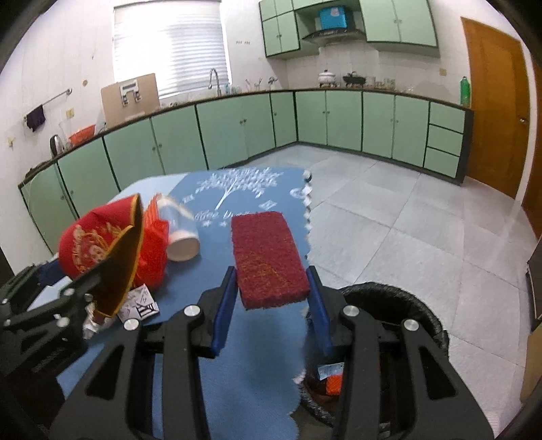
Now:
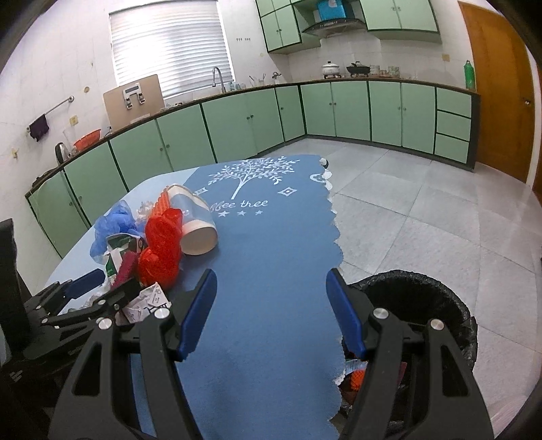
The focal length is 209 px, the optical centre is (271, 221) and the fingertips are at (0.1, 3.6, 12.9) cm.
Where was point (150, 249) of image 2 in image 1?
[140, 255]
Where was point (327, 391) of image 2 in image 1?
[287, 389]
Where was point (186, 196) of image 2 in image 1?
[173, 208]
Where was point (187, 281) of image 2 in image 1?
[171, 284]
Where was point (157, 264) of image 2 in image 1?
[144, 269]
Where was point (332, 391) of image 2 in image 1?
[291, 388]
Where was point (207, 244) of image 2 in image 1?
[190, 252]
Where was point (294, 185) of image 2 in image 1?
[275, 199]
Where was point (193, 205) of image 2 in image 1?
[180, 216]
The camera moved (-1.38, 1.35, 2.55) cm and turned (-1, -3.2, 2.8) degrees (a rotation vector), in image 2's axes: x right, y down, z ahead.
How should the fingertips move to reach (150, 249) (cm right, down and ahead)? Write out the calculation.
In image 1: (140, 255)
Lens distortion: too large to triangulate
Depth by eye ≈ 18.3 cm
Right of the camera ≈ -12.2 cm
Down from the camera ≈ 2.9 cm
From the fingertips = (right, down, depth) − fingertips = (-12.2, 2.9, 18.3) − (0.1, 3.6, 12.9) = (-12.3, -0.7, 5.4) cm
Between the fingers? no
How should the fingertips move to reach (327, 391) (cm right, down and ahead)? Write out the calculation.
In image 1: (287, 389)
Lens distortion: too large to triangulate
Depth by eye ≈ 11.4 cm
Right of the camera ≈ 4.2 cm
Down from the camera ≈ 12.9 cm
From the fingertips = (right, down, depth) − fingertips = (4.2, 12.9, 11.4) − (0.1, 3.6, 12.9) = (4.1, 9.3, -1.5) cm
Between the fingers? no
